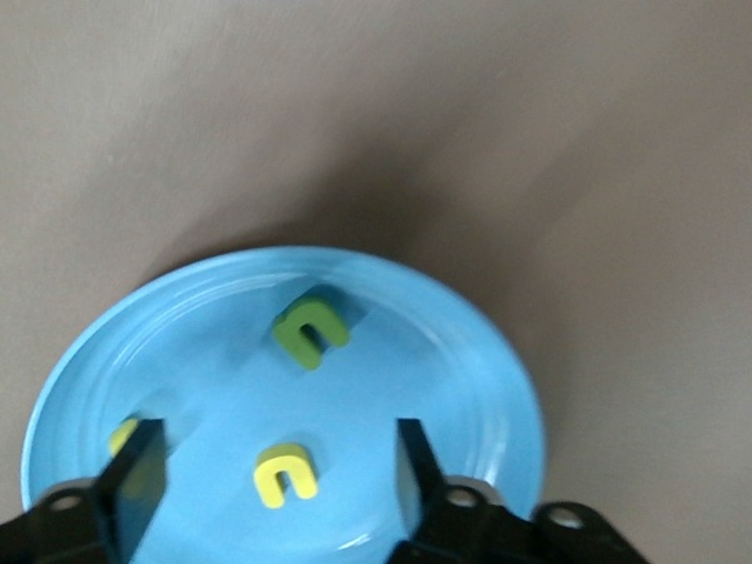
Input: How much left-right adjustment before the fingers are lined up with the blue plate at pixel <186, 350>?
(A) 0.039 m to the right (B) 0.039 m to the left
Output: (B) 0.039 m to the left
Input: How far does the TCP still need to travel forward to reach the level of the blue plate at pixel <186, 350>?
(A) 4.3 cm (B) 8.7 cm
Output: (A) 4.3 cm
